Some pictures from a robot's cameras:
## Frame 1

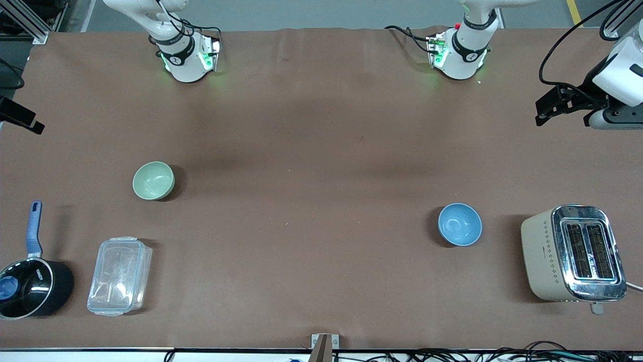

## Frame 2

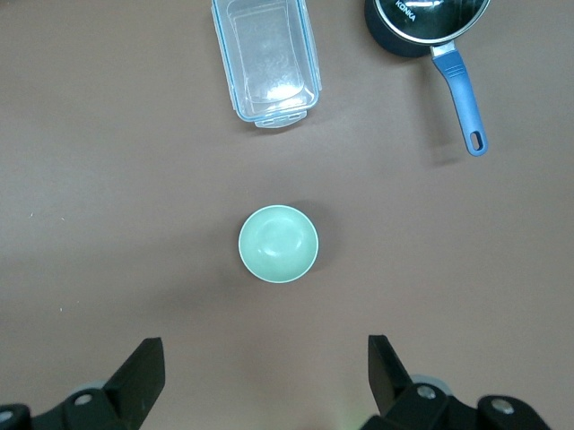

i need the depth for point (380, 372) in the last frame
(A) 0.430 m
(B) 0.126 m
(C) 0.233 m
(B)
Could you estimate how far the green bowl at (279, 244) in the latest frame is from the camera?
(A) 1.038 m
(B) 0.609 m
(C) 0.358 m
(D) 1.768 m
(B)
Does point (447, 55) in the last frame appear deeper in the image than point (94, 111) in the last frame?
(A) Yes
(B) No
(B)
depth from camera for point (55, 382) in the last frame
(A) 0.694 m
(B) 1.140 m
(A)
